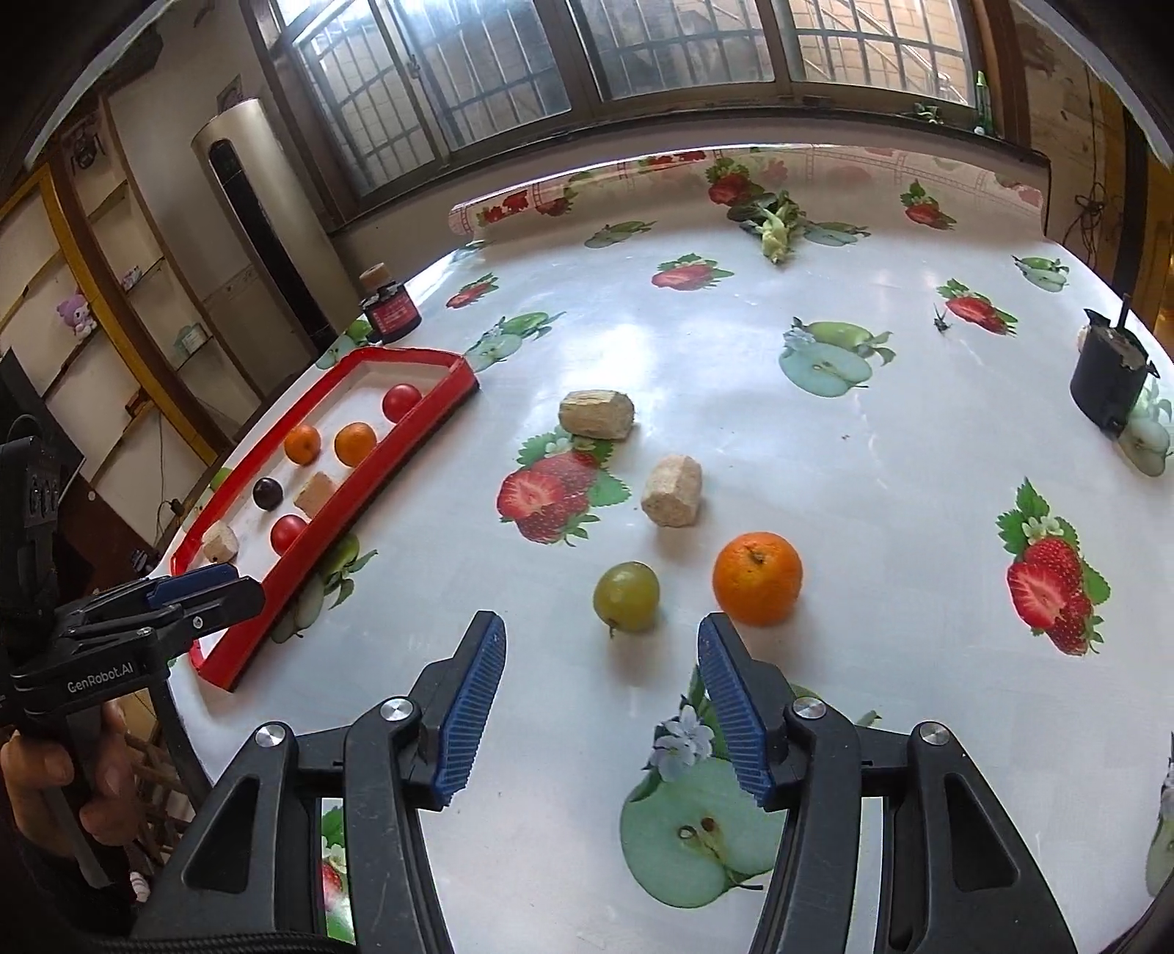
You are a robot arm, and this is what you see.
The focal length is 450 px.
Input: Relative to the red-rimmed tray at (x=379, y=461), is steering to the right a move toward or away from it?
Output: away from
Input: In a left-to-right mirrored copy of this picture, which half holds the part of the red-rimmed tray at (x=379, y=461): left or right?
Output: right
